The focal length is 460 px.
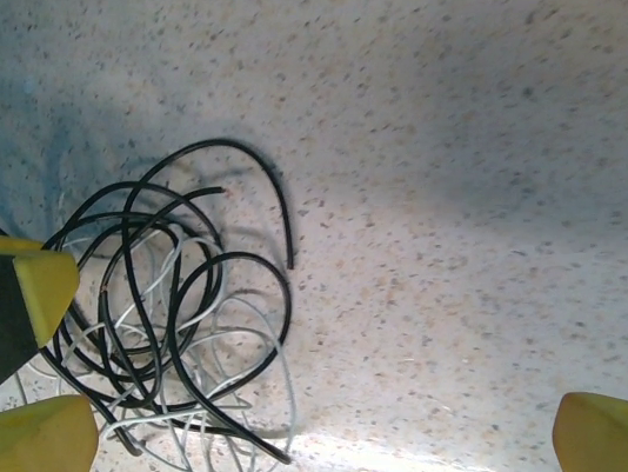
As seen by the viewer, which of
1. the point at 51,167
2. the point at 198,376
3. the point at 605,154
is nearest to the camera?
the point at 605,154

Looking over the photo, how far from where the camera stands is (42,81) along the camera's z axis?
0.819 ft

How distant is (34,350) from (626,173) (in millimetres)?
240

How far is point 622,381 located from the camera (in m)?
0.185

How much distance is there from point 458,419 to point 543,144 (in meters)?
0.124

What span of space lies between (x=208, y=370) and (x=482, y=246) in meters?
0.142

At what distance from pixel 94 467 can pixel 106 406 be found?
0.165 m

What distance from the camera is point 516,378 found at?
19.4cm

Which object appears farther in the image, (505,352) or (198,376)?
(198,376)

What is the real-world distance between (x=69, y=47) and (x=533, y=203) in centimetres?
24.4

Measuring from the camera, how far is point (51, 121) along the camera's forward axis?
248 mm

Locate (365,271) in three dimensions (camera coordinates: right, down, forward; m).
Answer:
(0.023, 0.016, 0.209)

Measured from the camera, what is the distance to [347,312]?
21.1 cm

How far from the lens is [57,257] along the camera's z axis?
7.06 inches

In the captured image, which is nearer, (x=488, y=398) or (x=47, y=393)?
(x=488, y=398)

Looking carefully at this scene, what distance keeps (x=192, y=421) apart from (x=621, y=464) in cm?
19.9

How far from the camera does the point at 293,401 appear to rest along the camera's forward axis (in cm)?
21.5

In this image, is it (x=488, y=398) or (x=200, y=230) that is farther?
(x=200, y=230)

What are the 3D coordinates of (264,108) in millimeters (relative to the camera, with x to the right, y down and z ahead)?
(-24, -61, 222)

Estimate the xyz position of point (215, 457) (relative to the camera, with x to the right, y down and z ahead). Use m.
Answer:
(-0.048, 0.109, 0.223)

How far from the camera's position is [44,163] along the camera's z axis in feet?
0.815

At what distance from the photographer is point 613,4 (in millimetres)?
189

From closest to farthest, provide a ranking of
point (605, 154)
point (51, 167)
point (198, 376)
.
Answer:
point (605, 154) → point (198, 376) → point (51, 167)
